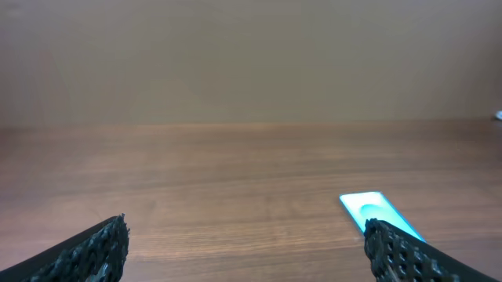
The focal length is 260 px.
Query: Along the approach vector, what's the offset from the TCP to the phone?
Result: approx. 0.218 metres
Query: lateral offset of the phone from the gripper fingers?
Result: 0.171 metres right
